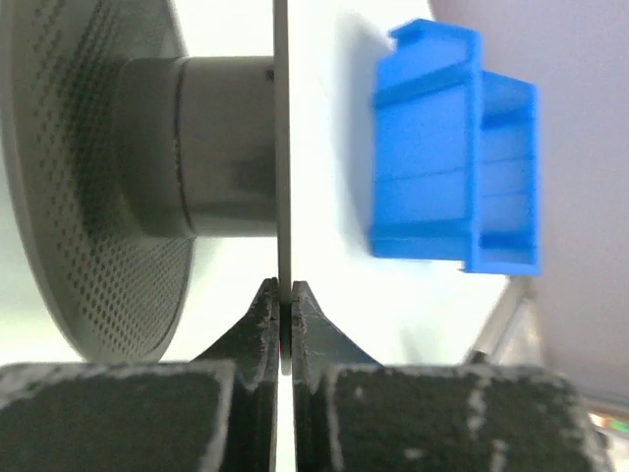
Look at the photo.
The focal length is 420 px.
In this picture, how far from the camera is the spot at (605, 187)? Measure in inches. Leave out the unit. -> 23.3
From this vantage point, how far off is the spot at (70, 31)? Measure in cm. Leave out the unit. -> 12.5
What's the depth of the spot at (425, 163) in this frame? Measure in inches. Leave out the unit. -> 15.5
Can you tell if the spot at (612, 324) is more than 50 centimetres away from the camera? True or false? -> true
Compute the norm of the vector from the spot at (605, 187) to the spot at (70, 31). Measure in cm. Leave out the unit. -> 66.4
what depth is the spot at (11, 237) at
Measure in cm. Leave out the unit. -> 21.3
